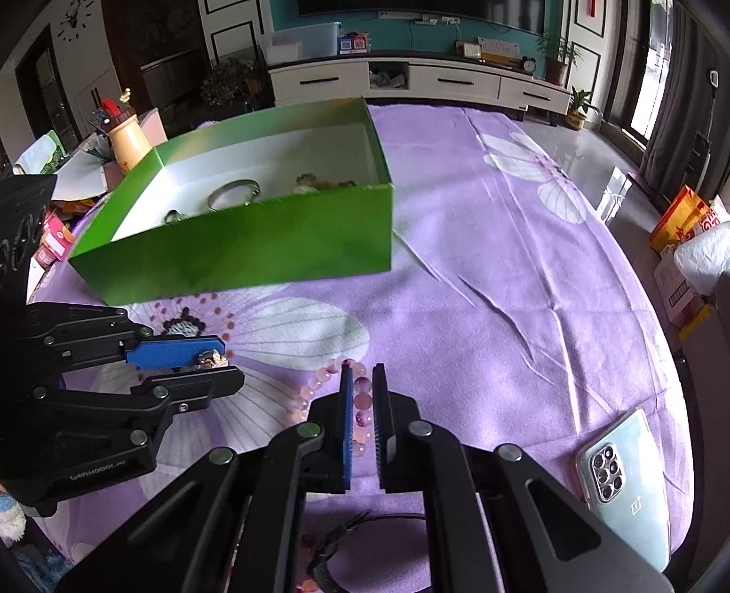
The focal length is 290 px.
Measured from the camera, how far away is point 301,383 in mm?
162

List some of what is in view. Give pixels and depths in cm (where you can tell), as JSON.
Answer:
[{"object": "box", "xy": [256, 248], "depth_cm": 17.5}, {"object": "phone", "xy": [625, 483]}, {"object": "purple flowered tablecloth", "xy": [487, 276], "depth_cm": 20.3}, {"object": "pink bead bracelet", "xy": [362, 406]}]

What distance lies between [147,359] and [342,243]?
136mm

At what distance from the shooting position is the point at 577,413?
5.34 inches

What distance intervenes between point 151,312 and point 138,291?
2.2 cm

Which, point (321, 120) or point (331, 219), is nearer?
point (331, 219)

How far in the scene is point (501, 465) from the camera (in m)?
0.061

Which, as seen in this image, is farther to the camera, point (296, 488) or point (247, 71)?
point (247, 71)

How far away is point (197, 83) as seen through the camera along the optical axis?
2.443m

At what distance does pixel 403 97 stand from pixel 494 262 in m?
1.772

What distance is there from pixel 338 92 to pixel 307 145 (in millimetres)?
1574

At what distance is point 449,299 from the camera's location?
192 millimetres

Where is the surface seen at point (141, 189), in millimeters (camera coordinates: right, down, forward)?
(-266, -128, 251)

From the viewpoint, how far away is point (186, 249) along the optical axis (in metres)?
0.166

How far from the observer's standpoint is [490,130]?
37.4 cm

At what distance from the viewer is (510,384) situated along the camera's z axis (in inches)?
6.06

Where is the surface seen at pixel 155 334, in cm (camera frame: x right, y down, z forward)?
(-16.7, 3.0, 18.6)

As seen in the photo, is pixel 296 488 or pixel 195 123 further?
pixel 195 123
